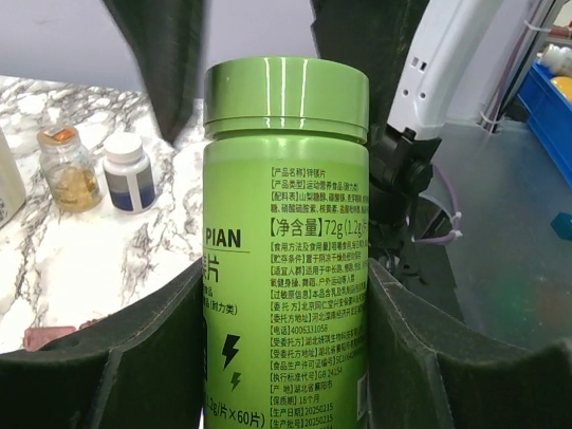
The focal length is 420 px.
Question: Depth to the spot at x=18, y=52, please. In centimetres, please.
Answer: around 70.6 centimetres

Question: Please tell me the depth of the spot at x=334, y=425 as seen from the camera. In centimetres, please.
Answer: around 10.5 centimetres

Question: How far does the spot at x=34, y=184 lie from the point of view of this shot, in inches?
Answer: around 20.6 inches

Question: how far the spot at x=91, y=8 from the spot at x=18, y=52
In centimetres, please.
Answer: around 16.0 centimetres

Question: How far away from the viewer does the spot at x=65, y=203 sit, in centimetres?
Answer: around 48.5 centimetres

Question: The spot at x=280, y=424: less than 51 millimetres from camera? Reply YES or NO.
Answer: NO

